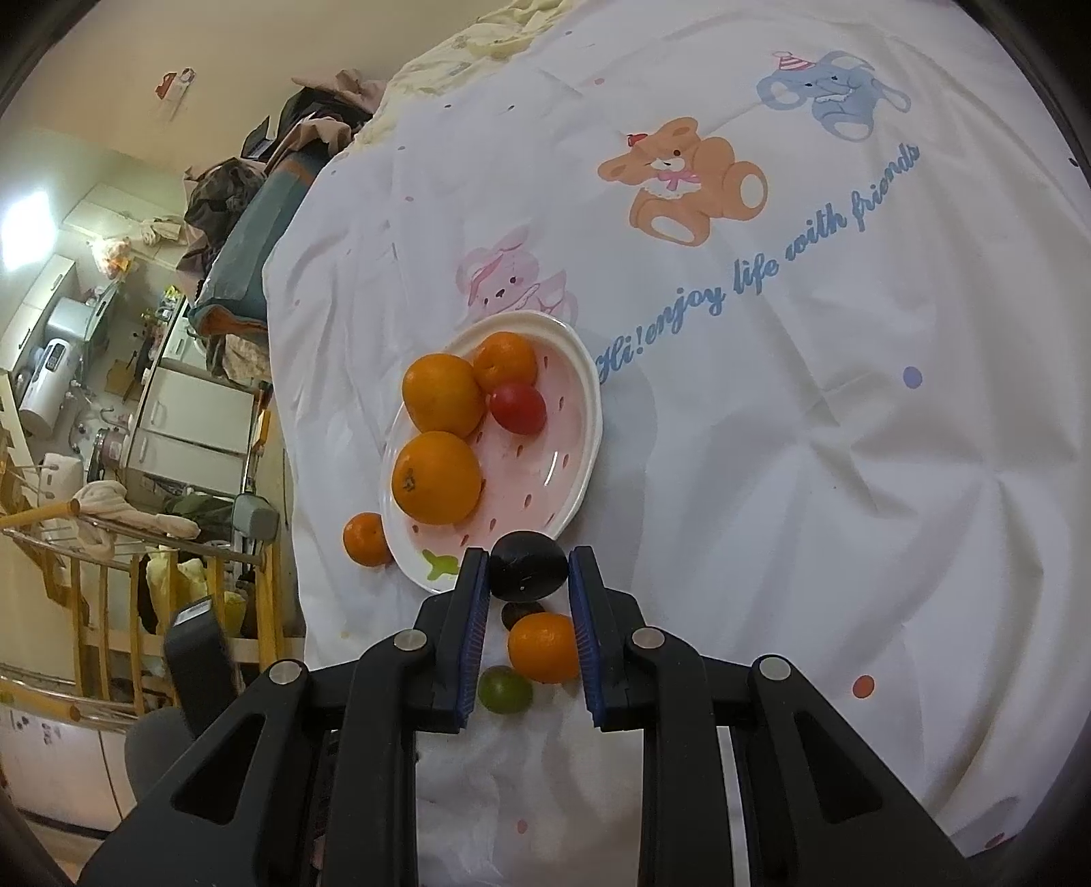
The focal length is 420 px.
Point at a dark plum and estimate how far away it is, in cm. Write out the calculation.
Location: (528, 566)
Endpoints: (528, 531), (528, 603)
Size in the image = 603 - 531 = 72 px
Real size: about 2.3 cm
Depth = focal length * real size / size in the image = 420 * 2.3 / 72 = 13.4 cm
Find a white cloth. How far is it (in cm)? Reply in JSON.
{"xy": [819, 409], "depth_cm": 16.3}
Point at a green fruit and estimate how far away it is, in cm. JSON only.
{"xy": [504, 688], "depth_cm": 21.5}
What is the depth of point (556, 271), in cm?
28.4
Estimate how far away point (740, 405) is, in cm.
18.5
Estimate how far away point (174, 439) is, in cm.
179.5
